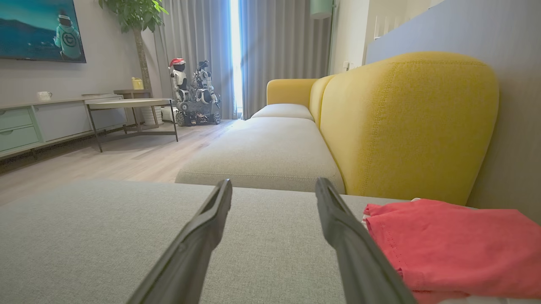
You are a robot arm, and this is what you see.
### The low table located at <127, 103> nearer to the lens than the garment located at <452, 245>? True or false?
false

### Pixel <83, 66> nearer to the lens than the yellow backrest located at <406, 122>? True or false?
false

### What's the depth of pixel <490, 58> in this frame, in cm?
I'd say 51.0 cm.

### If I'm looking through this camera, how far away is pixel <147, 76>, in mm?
It's roughly 3047 mm from the lens.

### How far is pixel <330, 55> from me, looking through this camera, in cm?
Estimated at 327.1 cm.

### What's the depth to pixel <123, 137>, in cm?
About 225.0 cm.

